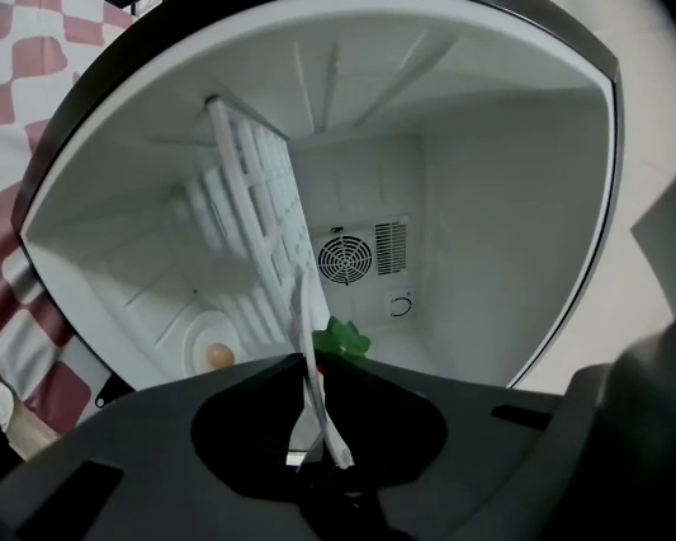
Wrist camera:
Measured from the camera, the farther of the surface at x=310, y=175 and the surface at x=467, y=145 is the surface at x=310, y=175.
From where the picture was taken, the surface at x=436, y=305 is about 0.286 metres away.
The camera is separated from the surface at x=193, y=231 by 0.239 metres.
Taking depth into account, the surface at x=310, y=175 and the surface at x=436, y=305 are 0.265 metres apart.
